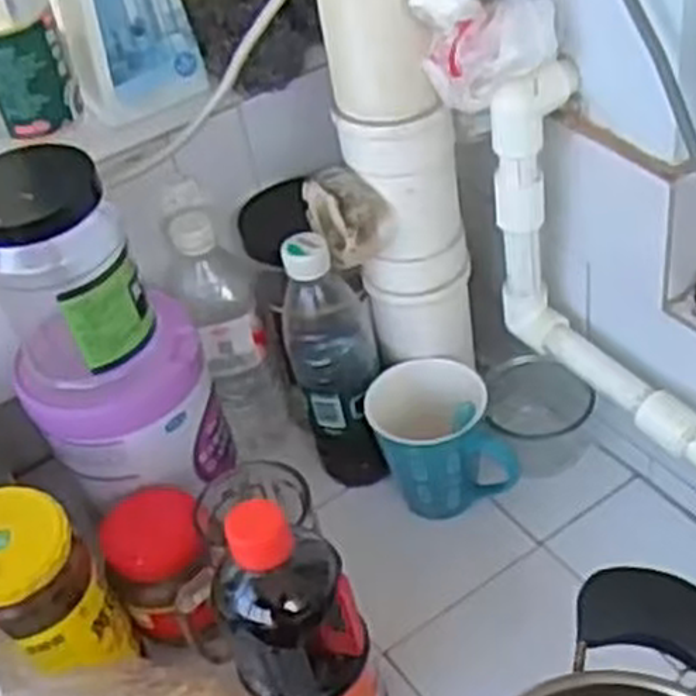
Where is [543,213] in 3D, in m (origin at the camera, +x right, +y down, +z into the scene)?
(0.137, -0.094, 0.749)

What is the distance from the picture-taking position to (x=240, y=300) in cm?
83.5

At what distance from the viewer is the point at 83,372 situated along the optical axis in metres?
0.74

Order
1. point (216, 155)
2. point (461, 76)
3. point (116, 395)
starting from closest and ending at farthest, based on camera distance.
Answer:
point (461, 76) → point (116, 395) → point (216, 155)

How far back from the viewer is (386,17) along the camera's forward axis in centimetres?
65.3

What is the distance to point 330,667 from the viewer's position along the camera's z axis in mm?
652

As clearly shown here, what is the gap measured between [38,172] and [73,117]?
11.9 cm

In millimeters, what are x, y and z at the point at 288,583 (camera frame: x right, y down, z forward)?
(-35, 138, 617)

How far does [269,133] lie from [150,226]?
0.12m

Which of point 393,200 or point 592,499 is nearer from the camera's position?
point 393,200

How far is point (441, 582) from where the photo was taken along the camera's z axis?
2.689 ft

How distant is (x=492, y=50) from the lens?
26.17 inches

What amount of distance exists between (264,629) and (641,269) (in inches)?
13.83

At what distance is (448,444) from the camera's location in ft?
2.58

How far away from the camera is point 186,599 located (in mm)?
690

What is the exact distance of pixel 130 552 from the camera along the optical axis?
0.73 m

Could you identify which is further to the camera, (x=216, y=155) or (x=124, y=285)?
(x=216, y=155)

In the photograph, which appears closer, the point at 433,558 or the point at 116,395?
the point at 116,395

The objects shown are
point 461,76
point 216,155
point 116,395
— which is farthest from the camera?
point 216,155

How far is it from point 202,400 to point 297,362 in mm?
78

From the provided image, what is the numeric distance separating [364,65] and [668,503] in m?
0.41

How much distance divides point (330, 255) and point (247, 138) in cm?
13.7

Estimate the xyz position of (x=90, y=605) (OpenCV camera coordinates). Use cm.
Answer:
(-16.5, 16.6, 69.3)
